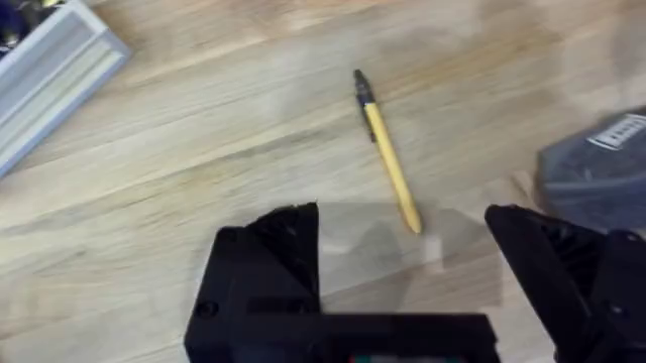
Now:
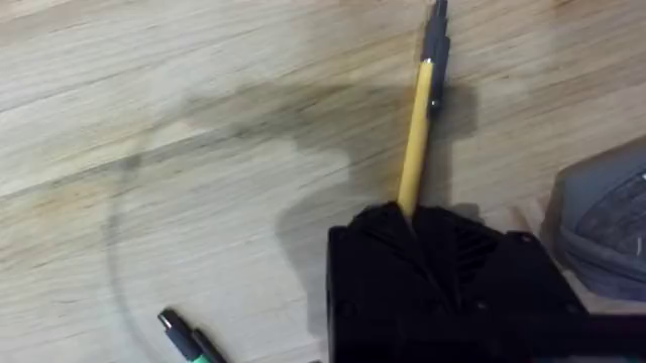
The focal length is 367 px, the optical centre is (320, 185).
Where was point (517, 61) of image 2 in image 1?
[499, 81]
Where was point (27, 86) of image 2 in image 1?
[182, 108]
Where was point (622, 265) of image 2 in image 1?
[579, 188]
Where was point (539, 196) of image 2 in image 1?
[527, 168]
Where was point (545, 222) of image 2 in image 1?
[534, 185]
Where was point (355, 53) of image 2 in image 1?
[392, 81]
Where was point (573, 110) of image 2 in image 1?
[541, 110]
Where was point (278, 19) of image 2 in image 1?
[342, 63]
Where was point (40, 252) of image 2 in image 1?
[179, 216]
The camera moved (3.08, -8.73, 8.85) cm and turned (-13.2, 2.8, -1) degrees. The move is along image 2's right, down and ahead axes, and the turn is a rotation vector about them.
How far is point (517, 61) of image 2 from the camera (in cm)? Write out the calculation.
In image 1: (499, 81)
Lens distortion: small
Without the rotation = (499, 81) rotated by (13.2, -2.8, 1) degrees = (496, -11)
Parallax in y = -11 - 61 = -72 px
Pixels from centre = -11 - 185 = -196 px
Depth = (focal length * move down - pixels from centre * move ahead) / parallax = (367 * (-8.73) - (-196) * 8.85) / (-72) = (-3203.91 - (-1734.6)) / (-72) = -1469.31 / (-72) = 20.4 cm
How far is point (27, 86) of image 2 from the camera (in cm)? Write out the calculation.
In image 1: (182, 108)
Lens distortion: small
Without the rotation = (182, 108) rotated by (13.2, -2.8, 1) degrees = (151, 8)
Parallax in x = 151 - 27 = 124 px
Pixels from centre = 151 - 320 = -169 px
Depth = (focal length * move right - pixels from centre * move ahead) / parallax = (367 * 3.08 - (-169) * 8.85) / 124 = (1130.36 - (-1495.65)) / 124 = 2626.01 / 124 = 21.2 cm
